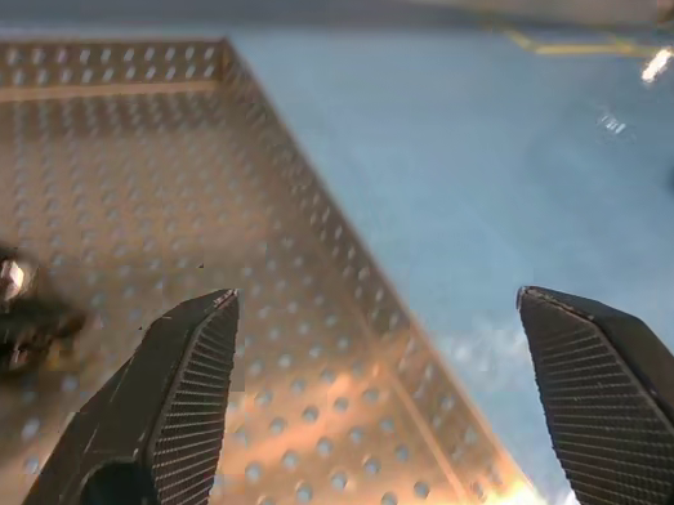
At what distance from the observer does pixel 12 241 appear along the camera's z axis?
0.253 metres

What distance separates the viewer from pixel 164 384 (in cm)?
6.8

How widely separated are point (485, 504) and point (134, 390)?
0.193m

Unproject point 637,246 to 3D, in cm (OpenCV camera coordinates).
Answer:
(23.6, -0.5, 40.6)

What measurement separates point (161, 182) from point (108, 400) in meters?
0.263

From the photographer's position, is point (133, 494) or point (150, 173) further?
point (150, 173)

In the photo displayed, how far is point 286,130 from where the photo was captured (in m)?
0.330

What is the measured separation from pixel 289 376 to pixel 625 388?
0.186 meters

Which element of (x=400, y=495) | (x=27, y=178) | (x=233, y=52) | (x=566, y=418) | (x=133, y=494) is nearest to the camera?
(x=133, y=494)

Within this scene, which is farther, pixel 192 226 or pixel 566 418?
pixel 192 226

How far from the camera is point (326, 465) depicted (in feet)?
0.710

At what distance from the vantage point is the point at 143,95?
1.210 ft

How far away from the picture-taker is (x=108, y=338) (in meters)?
0.231

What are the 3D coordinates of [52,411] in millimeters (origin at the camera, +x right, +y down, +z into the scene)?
(-117, 66, 205)

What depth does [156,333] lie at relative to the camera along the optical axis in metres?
0.079

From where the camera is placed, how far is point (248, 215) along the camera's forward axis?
306mm

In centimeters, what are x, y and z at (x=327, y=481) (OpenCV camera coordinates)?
(-0.4, 9.5, 21.2)

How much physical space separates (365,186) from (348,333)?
158 millimetres

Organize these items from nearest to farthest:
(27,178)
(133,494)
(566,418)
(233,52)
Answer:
(133,494)
(566,418)
(27,178)
(233,52)

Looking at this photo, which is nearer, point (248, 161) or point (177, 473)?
point (177, 473)

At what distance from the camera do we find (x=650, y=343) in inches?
2.99

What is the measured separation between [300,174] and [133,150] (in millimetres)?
111

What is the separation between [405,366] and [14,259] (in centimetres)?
17.9
